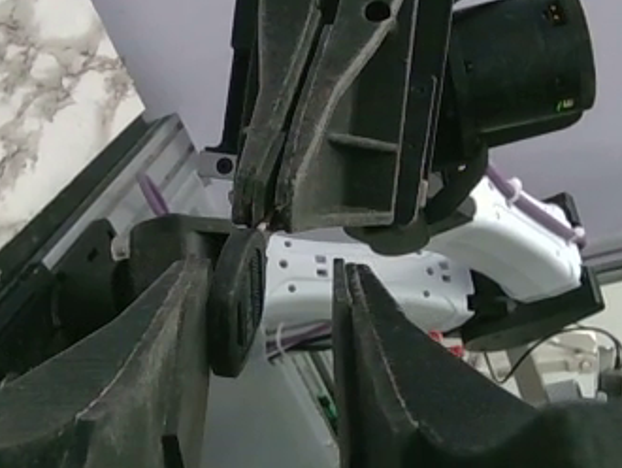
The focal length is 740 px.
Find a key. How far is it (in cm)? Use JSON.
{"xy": [240, 300], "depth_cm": 14.0}
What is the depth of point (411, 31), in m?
0.238
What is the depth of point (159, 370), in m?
0.102
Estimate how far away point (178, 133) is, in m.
0.810
